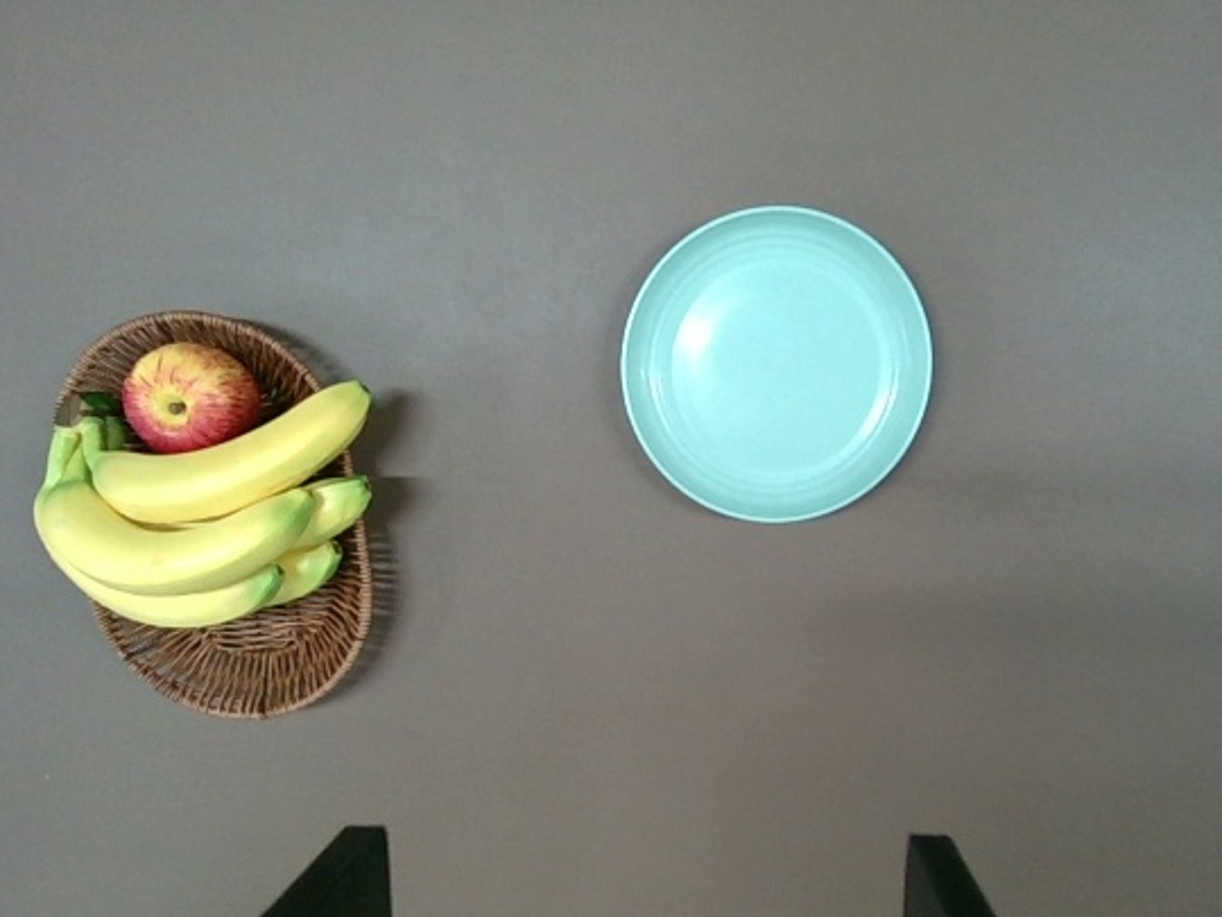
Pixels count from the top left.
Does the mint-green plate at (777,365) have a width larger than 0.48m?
no

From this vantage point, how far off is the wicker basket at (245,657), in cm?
63.0cm

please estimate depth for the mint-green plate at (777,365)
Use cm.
57.8cm

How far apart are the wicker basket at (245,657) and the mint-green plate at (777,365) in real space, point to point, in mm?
431mm

